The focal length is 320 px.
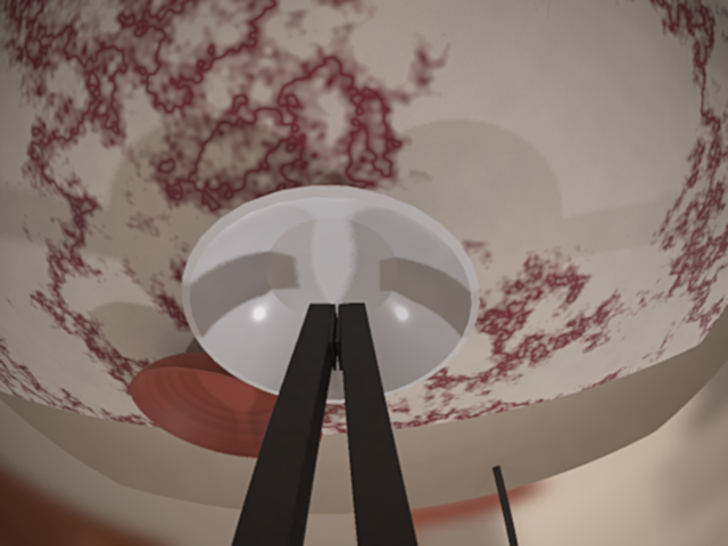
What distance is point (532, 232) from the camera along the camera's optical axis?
127 millimetres

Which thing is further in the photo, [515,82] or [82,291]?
[82,291]

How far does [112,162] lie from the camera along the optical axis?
9.5cm

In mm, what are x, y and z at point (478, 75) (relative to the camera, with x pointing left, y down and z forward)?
(-37, -65, 88)

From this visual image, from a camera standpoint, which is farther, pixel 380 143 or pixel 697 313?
pixel 697 313

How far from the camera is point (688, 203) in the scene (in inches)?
4.59

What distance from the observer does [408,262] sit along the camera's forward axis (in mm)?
125

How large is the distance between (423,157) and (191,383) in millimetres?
191

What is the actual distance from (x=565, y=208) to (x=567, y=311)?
72mm

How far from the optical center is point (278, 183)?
10.9cm

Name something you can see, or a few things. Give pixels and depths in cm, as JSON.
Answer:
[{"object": "bowl", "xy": [331, 263], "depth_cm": 12.8}]

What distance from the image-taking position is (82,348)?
0.550 feet

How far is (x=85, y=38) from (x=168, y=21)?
3.8 cm

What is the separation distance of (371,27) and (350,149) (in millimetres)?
42

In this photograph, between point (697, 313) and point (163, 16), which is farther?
point (697, 313)

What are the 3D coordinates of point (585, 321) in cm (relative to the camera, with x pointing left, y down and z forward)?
(-14.0, 3.1, 17.0)

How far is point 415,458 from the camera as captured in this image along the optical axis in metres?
1.965

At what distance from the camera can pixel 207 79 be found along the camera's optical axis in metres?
0.083
